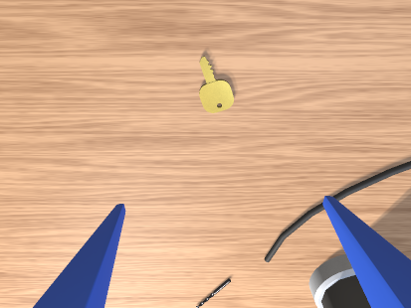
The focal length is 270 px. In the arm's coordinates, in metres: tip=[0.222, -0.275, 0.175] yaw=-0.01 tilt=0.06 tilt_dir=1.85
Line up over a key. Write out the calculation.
Key: pixel (214, 90)
Spot straight below the gripper: (212, 107)
Gap right in the image: about 0.002 m
Gap up in the image: about 0.014 m
Image right, in the arm's axes = (cos(yaw), sin(yaw)) = (cos(-0.01), sin(-0.01)) = (1.000, -0.010)
Image up, in the arm's axes = (-sin(yaw), cos(yaw)) = (0.010, 1.000)
Move = gap right * image right + gap up * image up = 0.002 * (1.000, -0.010) + 0.014 * (0.010, 1.000) = (0.002, 0.014) m
Goal = tip + move = (0.222, -0.275) + (0.002, 0.014) = (0.224, -0.261) m
Length of the move = sqrt(0.002^2 + 0.014^2) = 0.014 m
Lined up before moving (within 0.02 m)? 0.014 < 0.02, so yes
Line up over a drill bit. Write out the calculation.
Drill bit: pixel (215, 292)
Spot straight below the gripper: (212, 107)
Gap right in the image: about 0.000 m
Gap up in the image: about -0.234 m
Image right, in the arm's axes = (cos(yaw), sin(yaw)) = (cos(-0.01), sin(-0.01)) = (1.000, -0.010)
Image up, in the arm's axes = (-sin(yaw), cos(yaw)) = (0.010, 1.000)
Move = gap right * image right + gap up * image up = 0.000 * (1.000, -0.010) + (-0.234) * (0.010, 1.000) = (-0.002, -0.234) m
Goal = tip + move = (0.222, -0.275) + (-0.002, -0.234) = (0.220, -0.509) m
Length of the move = sqrt((-0.002)^2 + (-0.234)^2) = 0.234 m
Lined up before moving (within 0.02 m)? 0.234 >= 0.02, so no
